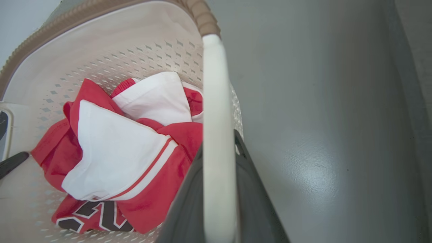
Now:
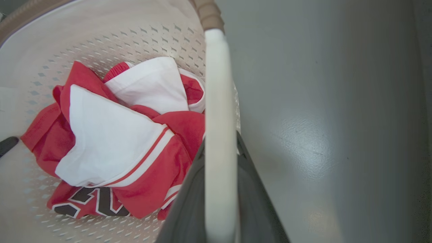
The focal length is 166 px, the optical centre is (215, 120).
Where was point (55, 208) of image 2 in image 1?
[59, 222]
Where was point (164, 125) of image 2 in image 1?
[168, 136]
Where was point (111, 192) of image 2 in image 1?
[115, 206]
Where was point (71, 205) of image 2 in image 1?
[75, 219]
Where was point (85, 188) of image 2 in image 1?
[90, 201]
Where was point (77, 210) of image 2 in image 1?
[80, 224]
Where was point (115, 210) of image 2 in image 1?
[119, 225]
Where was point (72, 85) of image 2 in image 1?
[81, 101]
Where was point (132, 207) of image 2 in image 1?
[136, 222]
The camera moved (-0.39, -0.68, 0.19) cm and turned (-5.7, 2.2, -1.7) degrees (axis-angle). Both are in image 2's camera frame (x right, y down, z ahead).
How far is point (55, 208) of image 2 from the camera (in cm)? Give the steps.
Same point in image 1: (59, 222)
Lens distortion: too large to triangulate
Depth by eye ≈ 17.1 cm
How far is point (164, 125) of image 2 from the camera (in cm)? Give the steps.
Same point in image 1: (168, 136)
Lens distortion: small
Corrected for the turn = (168, 136) rotated by (5.7, -2.2, 1.7) degrees = (161, 118)
Shift in y = 118 − 125 = -7 px, too small to triangulate
Depth by eye ≈ 17.5 cm
